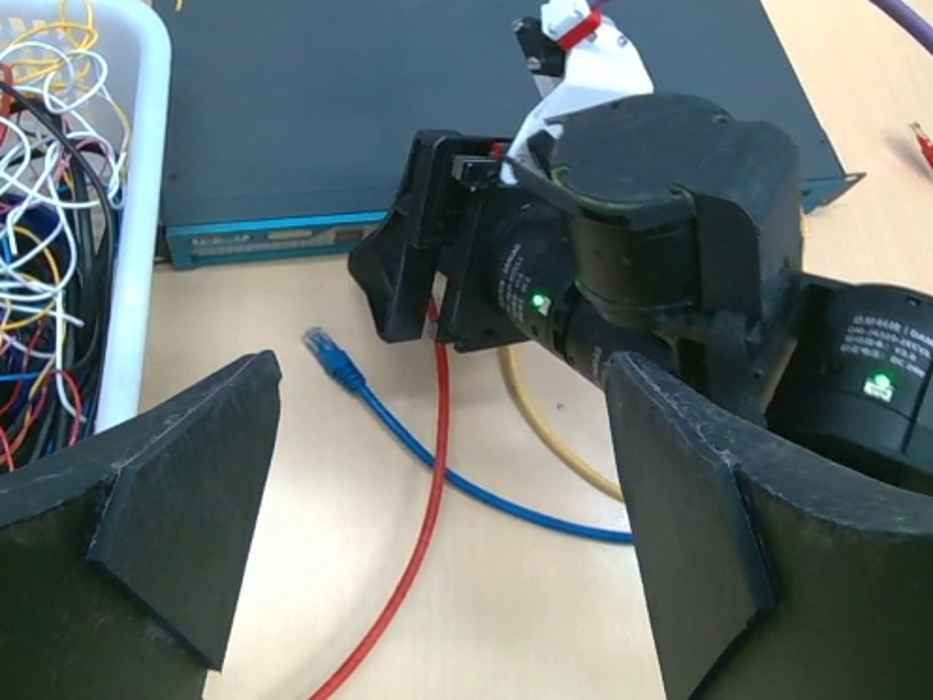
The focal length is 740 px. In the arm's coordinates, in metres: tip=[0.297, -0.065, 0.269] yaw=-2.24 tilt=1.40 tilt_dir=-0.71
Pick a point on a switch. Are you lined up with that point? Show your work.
Switch: pixel (429, 31)
Going straight down, the gripper lands at: (351, 558)
Gap right in the image ≈ 0.023 m
Gap up in the image ≈ 0.310 m
Image right, in the arm's axes = (cos(yaw), sin(yaw)) = (cos(-2.24), sin(-2.24)) = (-0.620, -0.784)
Image up, in the arm's axes = (-sin(yaw), cos(yaw)) = (0.784, -0.620)
Move = gap right · image right + gap up · image up = 0.023 · (-0.620, -0.784) + 0.310 · (0.784, -0.620) = (0.229, -0.210) m
Target = tip + move = (0.297, -0.065) + (0.229, -0.210) = (0.526, -0.275) m
Length of the move = √(0.229² + (-0.210)²) = 0.311 m
Lined up (within 0.02 m)? 0.311 ≥ 0.02, so no
